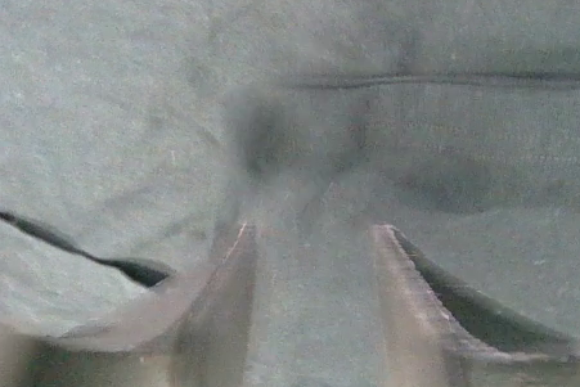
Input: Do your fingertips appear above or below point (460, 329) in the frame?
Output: above
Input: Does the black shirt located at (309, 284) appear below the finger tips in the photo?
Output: yes
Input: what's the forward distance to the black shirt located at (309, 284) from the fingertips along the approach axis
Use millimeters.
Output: 18
